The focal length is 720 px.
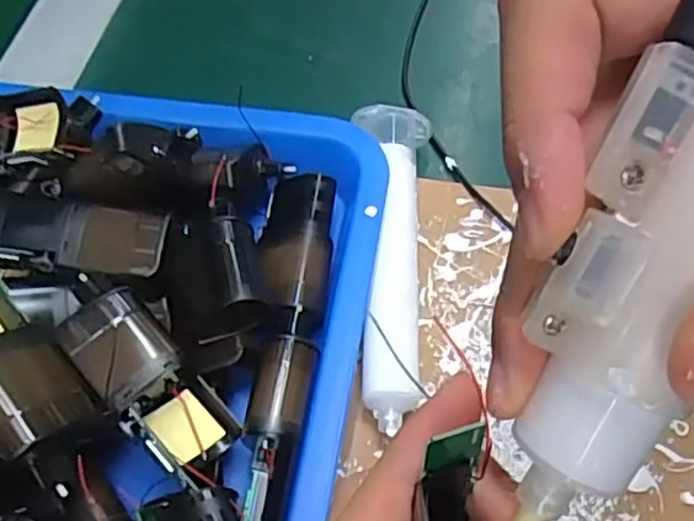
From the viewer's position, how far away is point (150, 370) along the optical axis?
0.922ft

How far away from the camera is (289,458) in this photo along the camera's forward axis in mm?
273

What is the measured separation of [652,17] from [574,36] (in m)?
0.01

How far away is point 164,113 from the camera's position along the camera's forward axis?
379 mm

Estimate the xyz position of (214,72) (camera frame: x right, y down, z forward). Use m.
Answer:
(-0.083, -0.119, 0.482)

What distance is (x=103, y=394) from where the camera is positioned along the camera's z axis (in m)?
0.28

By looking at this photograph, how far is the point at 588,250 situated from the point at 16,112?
31.0cm

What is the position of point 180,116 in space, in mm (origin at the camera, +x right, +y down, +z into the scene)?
(-83, -71, 377)

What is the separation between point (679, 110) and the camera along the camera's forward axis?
0.374 feet

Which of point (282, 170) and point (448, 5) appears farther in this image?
point (448, 5)

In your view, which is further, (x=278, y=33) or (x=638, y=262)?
(x=278, y=33)

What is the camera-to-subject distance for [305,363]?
0.29 m

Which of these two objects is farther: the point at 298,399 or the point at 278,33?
the point at 278,33

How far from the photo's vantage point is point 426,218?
37.8cm

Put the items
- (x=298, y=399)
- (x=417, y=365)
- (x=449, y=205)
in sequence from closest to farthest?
1. (x=298, y=399)
2. (x=417, y=365)
3. (x=449, y=205)

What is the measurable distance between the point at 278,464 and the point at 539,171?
18.6cm

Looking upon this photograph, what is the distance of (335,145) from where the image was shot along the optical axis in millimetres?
364

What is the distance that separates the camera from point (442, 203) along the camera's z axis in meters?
0.38

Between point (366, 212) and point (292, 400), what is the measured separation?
9.9cm

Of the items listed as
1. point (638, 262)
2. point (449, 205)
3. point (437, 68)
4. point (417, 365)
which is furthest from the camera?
point (437, 68)

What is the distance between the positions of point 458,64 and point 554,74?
34.0cm

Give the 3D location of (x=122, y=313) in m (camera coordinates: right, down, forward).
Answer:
(-0.088, 0.022, 0.292)

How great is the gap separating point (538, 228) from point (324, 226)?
0.23 metres
